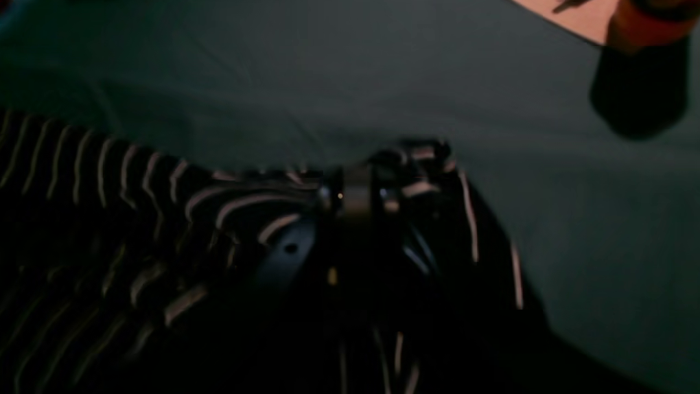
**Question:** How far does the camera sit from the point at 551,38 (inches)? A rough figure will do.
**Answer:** Approximately 13 inches

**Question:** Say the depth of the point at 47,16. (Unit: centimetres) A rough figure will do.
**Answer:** Approximately 49 centimetres

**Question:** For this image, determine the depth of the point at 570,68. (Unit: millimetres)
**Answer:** Approximately 313 millimetres

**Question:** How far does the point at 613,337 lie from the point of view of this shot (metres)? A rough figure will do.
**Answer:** Approximately 0.23 metres

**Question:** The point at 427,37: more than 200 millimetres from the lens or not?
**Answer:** Yep

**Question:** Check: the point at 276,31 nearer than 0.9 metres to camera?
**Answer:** Yep

